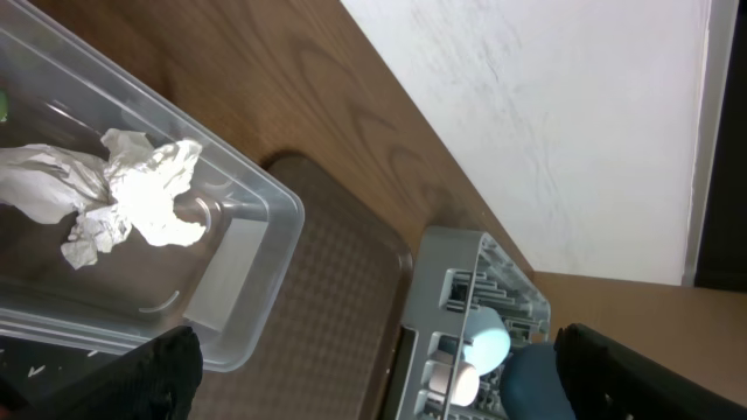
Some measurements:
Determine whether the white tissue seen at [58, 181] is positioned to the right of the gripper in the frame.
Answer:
no
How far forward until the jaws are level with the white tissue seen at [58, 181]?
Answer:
around 14 centimetres
